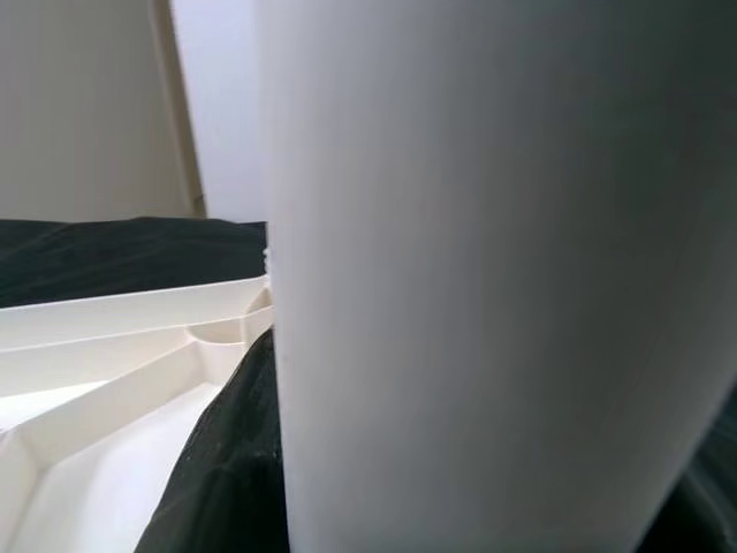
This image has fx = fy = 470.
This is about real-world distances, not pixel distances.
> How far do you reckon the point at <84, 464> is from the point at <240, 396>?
Straight line: 22.3 cm.
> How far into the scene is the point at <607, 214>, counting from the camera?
Depth: 5.1 cm.
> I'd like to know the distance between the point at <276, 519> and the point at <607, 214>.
Estimated: 5.7 cm.
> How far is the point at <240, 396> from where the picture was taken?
The depth is 6.9 cm.
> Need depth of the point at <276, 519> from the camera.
6.4 cm from the camera.
